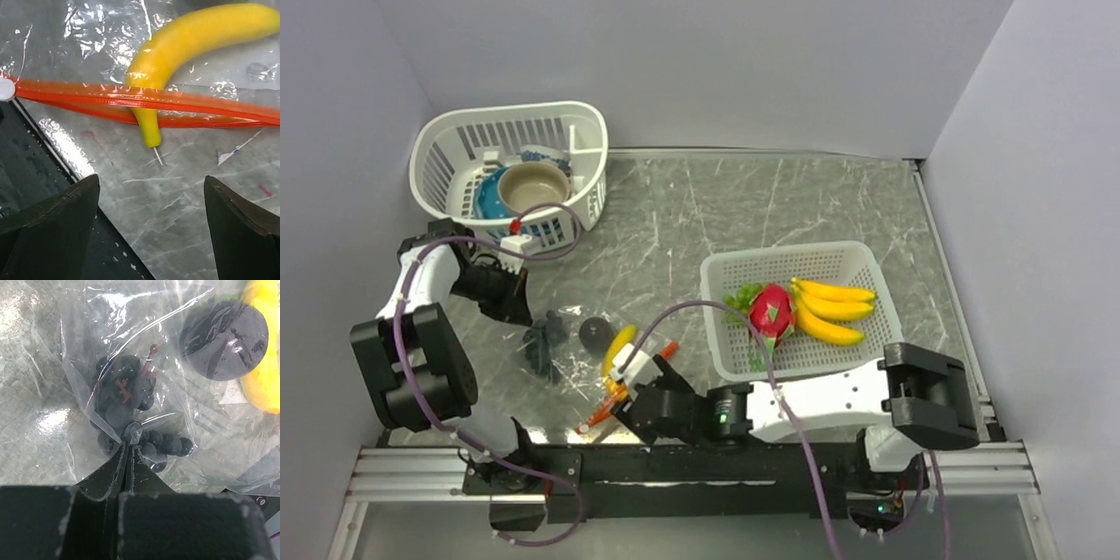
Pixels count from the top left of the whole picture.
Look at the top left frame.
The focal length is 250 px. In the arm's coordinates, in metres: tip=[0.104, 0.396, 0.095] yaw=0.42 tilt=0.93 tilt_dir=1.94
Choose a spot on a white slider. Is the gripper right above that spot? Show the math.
White slider: pixel (1, 88)
Where the gripper would land: (149, 176)
Offset right in the picture ~ -0.096 m
Offset up in the picture ~ 0.059 m
Picture right, in the arm's axes = (cos(yaw), sin(yaw)) = (cos(0.42), sin(0.42)) = (0.913, 0.408)
Picture up, in the arm's axes = (-sin(yaw), cos(yaw)) = (-0.408, 0.913)
Move = offset right * picture right + offset up * picture up = -0.096 * (0.913, 0.408) + 0.059 * (-0.408, 0.913) = (-0.112, 0.015) m
New position = tip + move = (0.104, 0.396) + (-0.112, 0.015) = (-0.008, 0.411) m
Distance to move = sqrt((-0.112)**2 + 0.015**2) = 0.113 m
Lined up (within 0.02 m)? 0.113 >= 0.02, so no
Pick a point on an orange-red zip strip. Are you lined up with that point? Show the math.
Orange-red zip strip: pixel (218, 107)
Where the gripper would land: (149, 176)
Offset right in the picture ~ 0.050 m
Offset up in the picture ~ 0.052 m
Picture right, in the arm's axes = (cos(yaw), sin(yaw)) = (cos(0.42), sin(0.42)) = (0.913, 0.408)
Picture up, in the arm's axes = (-sin(yaw), cos(yaw)) = (-0.408, 0.913)
Move = offset right * picture right + offset up * picture up = 0.050 * (0.913, 0.408) + 0.052 * (-0.408, 0.913) = (0.024, 0.068) m
New position = tip + move = (0.104, 0.396) + (0.024, 0.068) = (0.128, 0.464) m
Distance to move = sqrt(0.024**2 + 0.068**2) = 0.072 m
Lined up (within 0.02 m)? 0.072 >= 0.02, so no
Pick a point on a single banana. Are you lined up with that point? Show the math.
Single banana: pixel (199, 33)
Where the gripper would land: (149, 176)
Offset right in the picture ~ 0.039 m
Offset up in the picture ~ 0.115 m
Picture right, in the arm's axes = (cos(yaw), sin(yaw)) = (cos(0.42), sin(0.42)) = (0.913, 0.408)
Picture up, in the arm's axes = (-sin(yaw), cos(yaw)) = (-0.408, 0.913)
Move = offset right * picture right + offset up * picture up = 0.039 * (0.913, 0.408) + 0.115 * (-0.408, 0.913) = (-0.011, 0.121) m
New position = tip + move = (0.104, 0.396) + (-0.011, 0.121) = (0.093, 0.517) m
Distance to move = sqrt((-0.011)**2 + 0.121**2) = 0.121 m
Lined up (within 0.02 m)? 0.121 >= 0.02, so no
